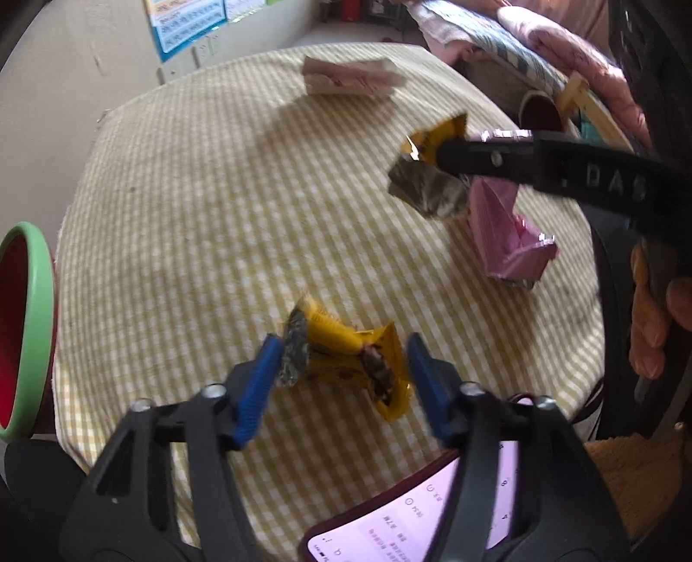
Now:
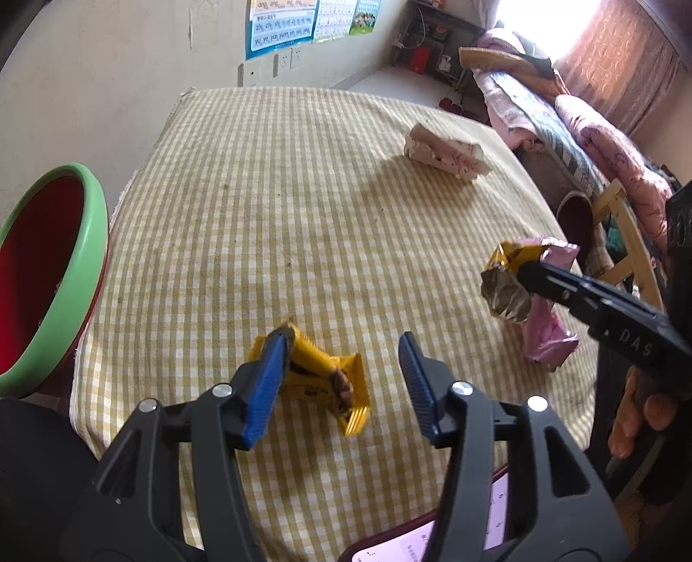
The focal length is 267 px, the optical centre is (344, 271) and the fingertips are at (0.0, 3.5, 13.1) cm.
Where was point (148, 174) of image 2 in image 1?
[75, 204]
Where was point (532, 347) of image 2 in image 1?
[494, 261]
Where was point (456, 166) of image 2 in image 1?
[364, 86]
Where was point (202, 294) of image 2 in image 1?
[123, 294]
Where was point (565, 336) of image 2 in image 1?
[537, 241]
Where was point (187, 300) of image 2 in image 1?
[113, 304]
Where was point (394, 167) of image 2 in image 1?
[294, 109]
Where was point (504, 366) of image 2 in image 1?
[461, 292]
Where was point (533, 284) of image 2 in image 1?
[456, 165]
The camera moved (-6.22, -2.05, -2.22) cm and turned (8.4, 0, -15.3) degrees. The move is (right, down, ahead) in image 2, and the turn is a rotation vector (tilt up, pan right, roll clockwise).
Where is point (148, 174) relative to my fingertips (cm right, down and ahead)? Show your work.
Same point in image 1: (75, 204)
Lens distortion: too large to triangulate
Estimated depth ≈ 19.8 cm
Right of the camera ≈ -19.5 cm
Down from the camera ≈ -9.7 cm
From the fingertips = (right, down, depth) − fingertips = (-19.5, -9.7, 19.8) − (0.0, 3.5, 13.1) = (-19.5, -13.2, 6.7) cm
Would closing now pinch that exact spot? no
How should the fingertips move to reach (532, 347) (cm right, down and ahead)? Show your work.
Same point in image 1: (494, 261)
Lens distortion: too large to triangulate
Estimated depth ≈ 17.0 cm
Right of the camera ≈ 15.2 cm
Down from the camera ≈ 6.1 cm
From the fingertips = (right, down, depth) − fingertips = (15.2, 6.1, 17.0) − (0.0, 3.5, 13.1) = (15.2, 2.6, 3.9) cm
Would closing now pinch that exact spot? no
